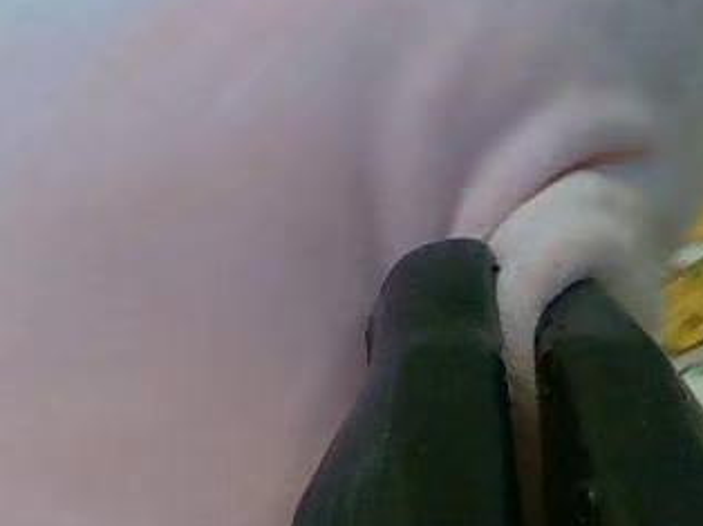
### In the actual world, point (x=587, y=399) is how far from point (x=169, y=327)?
approx. 5.1 cm

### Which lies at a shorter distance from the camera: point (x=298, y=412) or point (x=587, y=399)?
point (x=587, y=399)

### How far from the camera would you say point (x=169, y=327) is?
approx. 10.2 cm

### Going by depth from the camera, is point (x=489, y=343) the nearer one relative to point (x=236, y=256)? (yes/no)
yes

